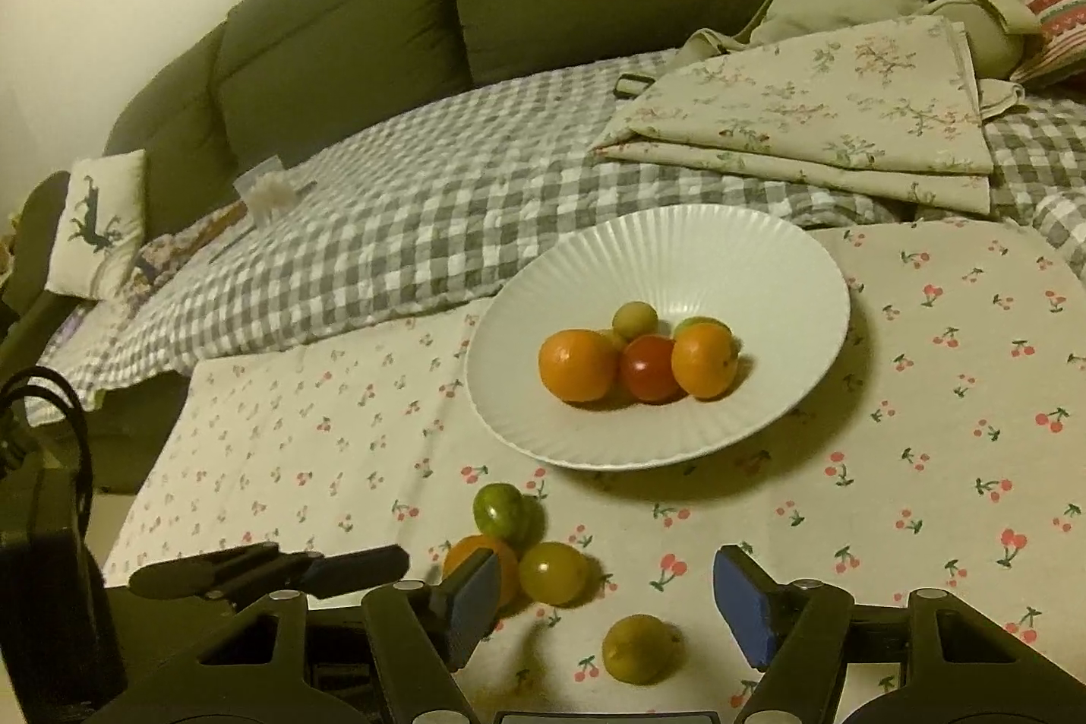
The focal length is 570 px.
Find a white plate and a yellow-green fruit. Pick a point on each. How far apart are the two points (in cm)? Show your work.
White plate: pixel (760, 255), depth ≈ 32.5 cm
Yellow-green fruit: pixel (555, 572), depth ≈ 24.0 cm
Difference across the image ≈ 20.2 cm
Depth difference = 32.5 - 24.0 = 8.5 cm
Straight-line distance = √(difference across the image² + depth difference²) = √(20.2² + 8.5²) = 21.9 cm
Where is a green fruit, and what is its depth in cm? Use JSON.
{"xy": [500, 510], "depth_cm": 27.2}
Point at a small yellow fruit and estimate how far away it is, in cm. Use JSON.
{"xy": [640, 648], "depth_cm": 20.8}
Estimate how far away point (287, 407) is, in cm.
43.1
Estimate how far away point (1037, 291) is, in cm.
24.7
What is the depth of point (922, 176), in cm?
32.0
